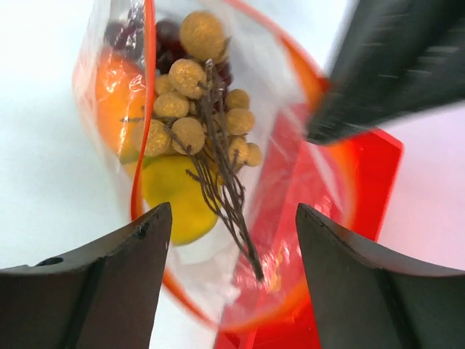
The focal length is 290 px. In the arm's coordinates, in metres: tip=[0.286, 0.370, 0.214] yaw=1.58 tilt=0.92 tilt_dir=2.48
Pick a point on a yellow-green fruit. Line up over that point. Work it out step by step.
Yellow-green fruit: pixel (167, 183)
Going straight down, the gripper lands at: (164, 180)
Gap right in the picture ≈ 0.002 m
Gap up in the picture ≈ -0.002 m
Picture right, in the arm's axes = (cos(yaw), sin(yaw)) = (cos(1.58), sin(1.58)) = (-0.009, 1.000)
Picture up, in the arm's axes = (-sin(yaw), cos(yaw)) = (-1.000, -0.009)
Move = gap right × picture right + gap up × picture up = 0.002 × (-0.009, 1.000) + (-0.002) × (-1.000, -0.009) = (0.002, 0.002) m
Goal = tip + move = (0.286, 0.370) + (0.002, 0.002) = (0.288, 0.372) m
Length of the move = √(0.002² + 0.002²) = 0.003 m
Lined up already (within 0.02 m)? 0.003 < 0.02, so yes
